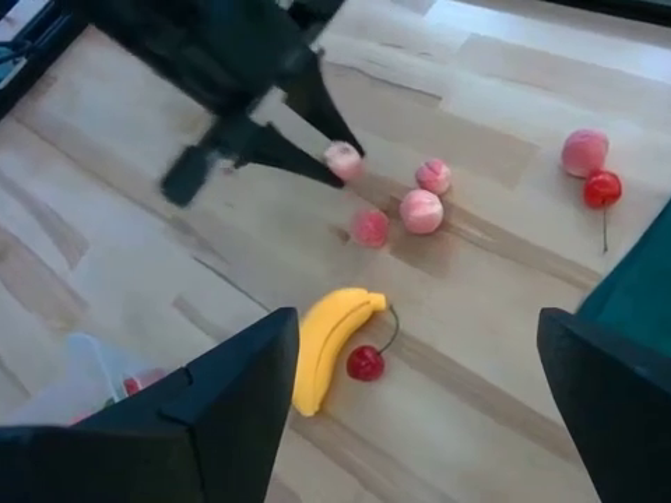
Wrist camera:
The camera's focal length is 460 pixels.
**Question:** Counting pixel rows from the top of the image, which of the pink fruit at (x=420, y=207) or the red cherry at (x=366, y=361) has the higher row index?
**Answer:** the red cherry

**Question:** Would the yellow banana have a smaller row number than the pink fruit at (x=420, y=207) in an image array where row 0 is the top?
**Answer:** no

